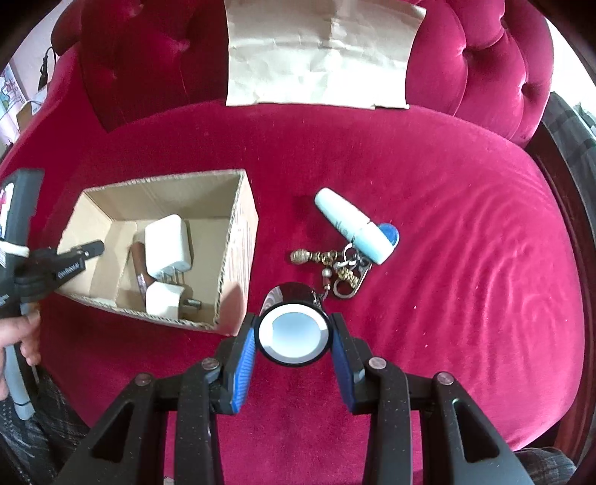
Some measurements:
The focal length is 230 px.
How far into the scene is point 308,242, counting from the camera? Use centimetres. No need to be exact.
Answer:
21 cm
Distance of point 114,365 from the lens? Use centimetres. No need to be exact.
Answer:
16 cm
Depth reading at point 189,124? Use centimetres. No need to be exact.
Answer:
31 cm
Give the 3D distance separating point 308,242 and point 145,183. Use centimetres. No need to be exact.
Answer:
16 cm
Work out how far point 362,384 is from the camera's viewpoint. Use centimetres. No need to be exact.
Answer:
6 cm
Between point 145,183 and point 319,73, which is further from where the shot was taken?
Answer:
point 319,73
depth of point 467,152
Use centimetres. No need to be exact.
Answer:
27 cm
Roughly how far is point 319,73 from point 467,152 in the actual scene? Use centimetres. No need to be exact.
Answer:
27 cm
